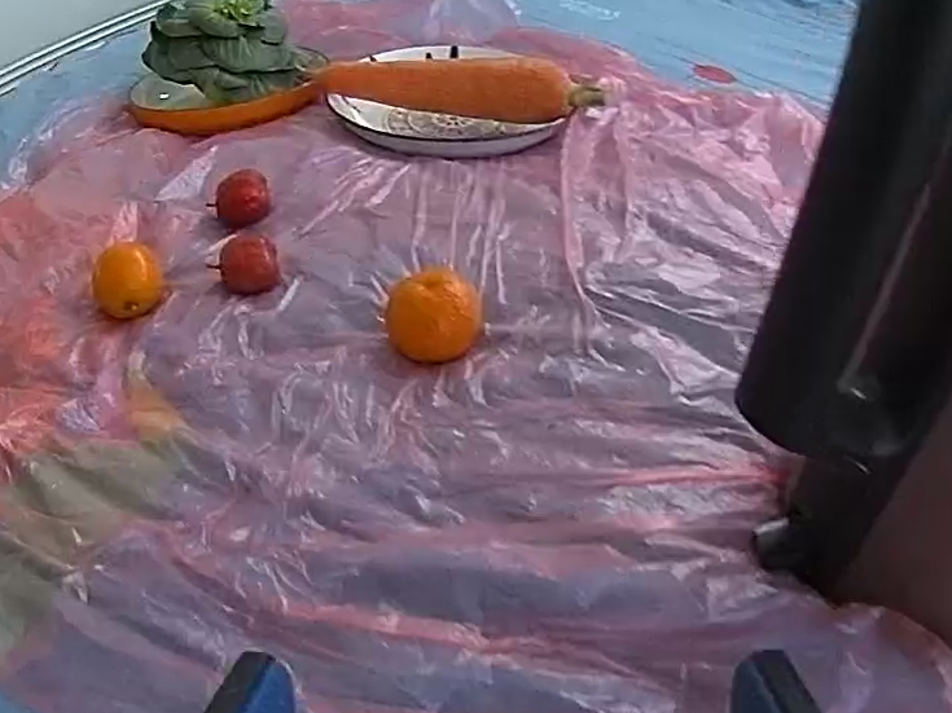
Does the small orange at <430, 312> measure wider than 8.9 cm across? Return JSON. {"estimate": false}
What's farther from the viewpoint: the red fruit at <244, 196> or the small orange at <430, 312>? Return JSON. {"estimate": "red fruit"}
